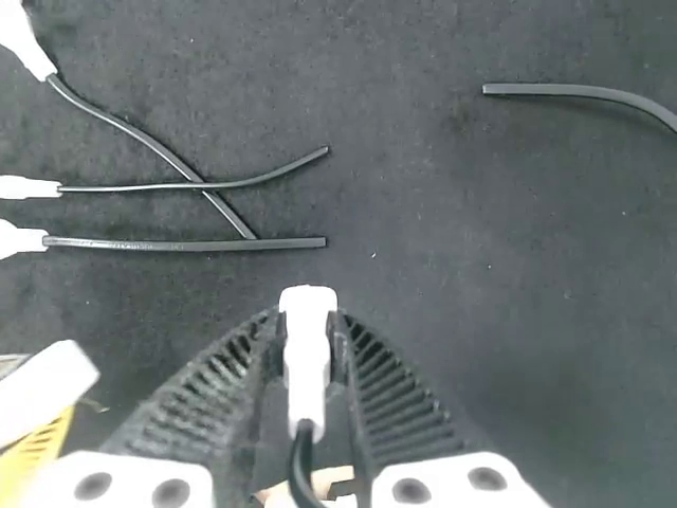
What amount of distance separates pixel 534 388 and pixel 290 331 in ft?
0.54

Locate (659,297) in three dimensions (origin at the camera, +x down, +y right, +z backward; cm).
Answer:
(2.4, 15.6, -23.0)

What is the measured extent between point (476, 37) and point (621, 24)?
6.5 cm

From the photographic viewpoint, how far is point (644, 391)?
238mm

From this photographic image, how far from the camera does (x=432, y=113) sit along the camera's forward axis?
0.22 meters

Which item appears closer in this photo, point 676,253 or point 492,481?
point 492,481

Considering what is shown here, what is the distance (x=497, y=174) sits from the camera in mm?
224

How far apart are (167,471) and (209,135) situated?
0.17m

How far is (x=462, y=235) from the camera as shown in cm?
22.8

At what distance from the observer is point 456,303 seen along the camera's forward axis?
0.23m

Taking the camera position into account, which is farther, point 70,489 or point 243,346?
point 243,346

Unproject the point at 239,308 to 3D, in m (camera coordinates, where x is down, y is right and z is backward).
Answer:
(0.030, -0.045, -0.234)

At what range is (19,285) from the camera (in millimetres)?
235

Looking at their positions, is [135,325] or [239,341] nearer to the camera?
[239,341]

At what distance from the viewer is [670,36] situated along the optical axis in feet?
0.70

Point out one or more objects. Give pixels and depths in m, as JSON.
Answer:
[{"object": "narrow white connector", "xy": [308, 360], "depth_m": 0.117}]

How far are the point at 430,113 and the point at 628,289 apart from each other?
12.6 cm

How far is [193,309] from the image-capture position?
0.23 m
